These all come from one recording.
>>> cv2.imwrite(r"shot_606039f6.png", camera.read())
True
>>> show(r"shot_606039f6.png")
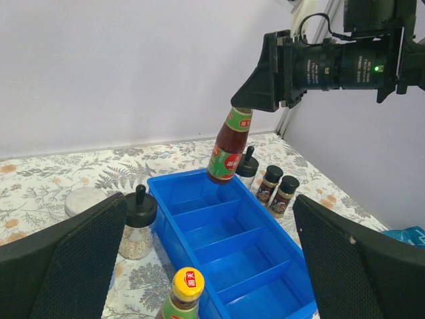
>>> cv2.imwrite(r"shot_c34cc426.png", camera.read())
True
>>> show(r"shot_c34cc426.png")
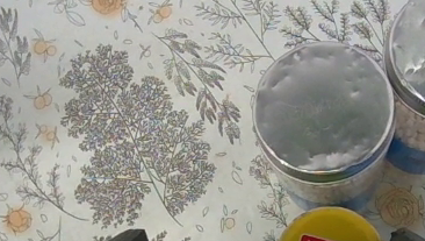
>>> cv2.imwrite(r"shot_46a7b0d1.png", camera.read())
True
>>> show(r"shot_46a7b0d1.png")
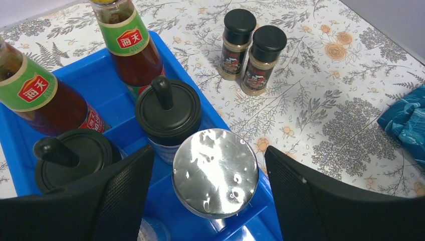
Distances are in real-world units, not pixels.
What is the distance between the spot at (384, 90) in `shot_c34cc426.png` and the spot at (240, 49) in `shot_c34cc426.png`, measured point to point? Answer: 20.0 centimeters.
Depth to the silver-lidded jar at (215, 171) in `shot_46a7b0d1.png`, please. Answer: 13.5 centimeters.
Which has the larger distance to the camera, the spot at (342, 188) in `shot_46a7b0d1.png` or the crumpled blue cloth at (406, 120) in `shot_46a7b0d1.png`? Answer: The crumpled blue cloth at (406, 120) in `shot_46a7b0d1.png`.
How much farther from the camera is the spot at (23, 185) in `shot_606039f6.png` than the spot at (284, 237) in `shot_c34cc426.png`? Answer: 44.2 centimeters.
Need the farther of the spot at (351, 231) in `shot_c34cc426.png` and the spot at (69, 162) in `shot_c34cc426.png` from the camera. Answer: The spot at (69, 162) in `shot_c34cc426.png`.
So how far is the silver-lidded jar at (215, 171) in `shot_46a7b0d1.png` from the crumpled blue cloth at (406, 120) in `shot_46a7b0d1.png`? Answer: 33.4 centimeters.
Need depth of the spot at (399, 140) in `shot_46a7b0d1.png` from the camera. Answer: 31.0 centimeters.
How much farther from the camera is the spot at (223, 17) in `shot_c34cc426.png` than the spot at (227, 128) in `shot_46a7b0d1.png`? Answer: 17.1 centimeters.
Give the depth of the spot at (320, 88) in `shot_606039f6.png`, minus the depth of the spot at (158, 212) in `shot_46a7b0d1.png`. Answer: 10.2 centimeters.
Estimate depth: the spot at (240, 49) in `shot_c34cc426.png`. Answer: 38.3 centimeters.
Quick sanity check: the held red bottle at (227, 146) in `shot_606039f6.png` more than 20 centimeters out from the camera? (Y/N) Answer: Y.
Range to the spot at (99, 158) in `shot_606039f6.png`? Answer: 72.1 centimeters.
